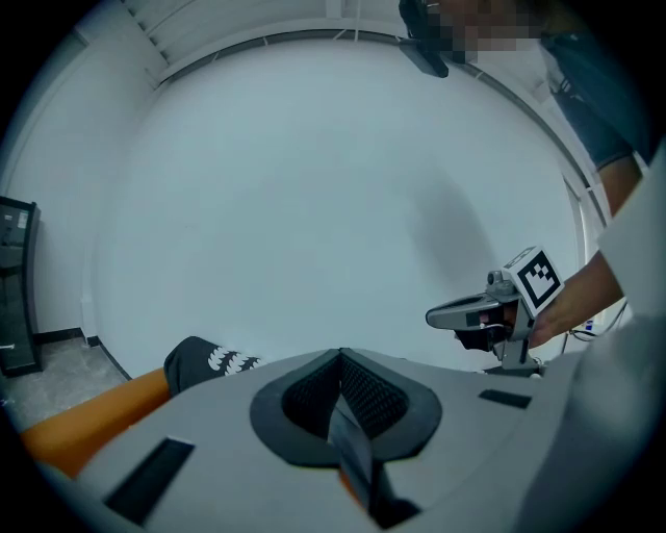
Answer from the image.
**Question:** Give the depth of point column 413, row 290 relative to the camera. Give it in inches. Reply in plain English.
**Answer:** In camera coordinates, point column 413, row 290 has a depth of 17.6 inches.

**Question:** Give the depth of point column 341, row 344 relative to the camera. Give it in inches. Reply in plain English.
**Answer:** In camera coordinates, point column 341, row 344 has a depth of 17.0 inches.

**Question:** Give the depth of point column 242, row 315 relative to the camera. Give it in inches. Reply in plain English.
**Answer:** In camera coordinates, point column 242, row 315 has a depth of 17.2 inches.

